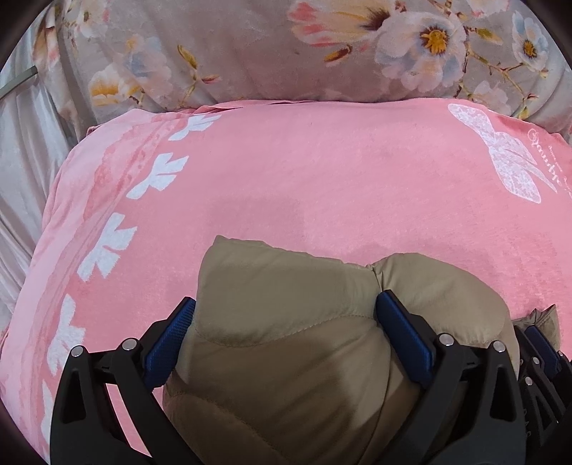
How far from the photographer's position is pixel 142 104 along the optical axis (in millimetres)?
416

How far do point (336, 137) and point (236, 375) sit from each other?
0.28m

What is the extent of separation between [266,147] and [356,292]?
0.806 ft

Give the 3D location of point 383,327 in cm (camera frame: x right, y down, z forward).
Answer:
(4.9, 4.8, 9.6)

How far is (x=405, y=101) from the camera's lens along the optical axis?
349 millimetres

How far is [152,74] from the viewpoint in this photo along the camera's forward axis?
332 mm

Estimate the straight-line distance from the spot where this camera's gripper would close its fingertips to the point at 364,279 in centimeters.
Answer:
4.7

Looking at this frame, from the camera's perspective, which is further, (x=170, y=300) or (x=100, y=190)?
(x=100, y=190)

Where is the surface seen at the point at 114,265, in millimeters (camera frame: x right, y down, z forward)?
(-209, 42, 206)

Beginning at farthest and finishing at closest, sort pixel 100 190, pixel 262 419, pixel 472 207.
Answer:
pixel 100 190
pixel 472 207
pixel 262 419

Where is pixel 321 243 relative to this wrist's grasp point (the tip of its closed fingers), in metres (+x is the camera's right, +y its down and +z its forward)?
(0.031, -0.025, 0.057)

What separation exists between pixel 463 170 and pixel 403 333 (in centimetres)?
23.8

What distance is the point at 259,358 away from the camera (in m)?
0.08

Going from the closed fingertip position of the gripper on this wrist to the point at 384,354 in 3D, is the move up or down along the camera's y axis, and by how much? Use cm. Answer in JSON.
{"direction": "down", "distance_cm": 2.3}

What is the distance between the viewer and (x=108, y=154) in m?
0.32

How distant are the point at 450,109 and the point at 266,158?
39.6 cm

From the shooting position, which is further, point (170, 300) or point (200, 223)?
point (200, 223)

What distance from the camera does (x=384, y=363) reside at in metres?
0.08

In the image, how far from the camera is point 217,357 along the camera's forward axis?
3.26 inches

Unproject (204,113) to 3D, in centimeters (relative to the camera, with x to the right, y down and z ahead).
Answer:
(-18.2, -26.3, 41.9)

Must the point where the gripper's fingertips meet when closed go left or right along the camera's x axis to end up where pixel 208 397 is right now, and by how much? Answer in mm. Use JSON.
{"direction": "left", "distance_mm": 33}

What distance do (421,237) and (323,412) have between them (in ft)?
0.53

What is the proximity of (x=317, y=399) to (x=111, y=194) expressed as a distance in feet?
1.42

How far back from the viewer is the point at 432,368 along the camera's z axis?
0.06 meters

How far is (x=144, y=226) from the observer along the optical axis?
0.24 m

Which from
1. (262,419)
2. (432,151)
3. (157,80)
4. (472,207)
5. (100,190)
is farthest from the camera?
(157,80)

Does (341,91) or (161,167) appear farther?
(341,91)
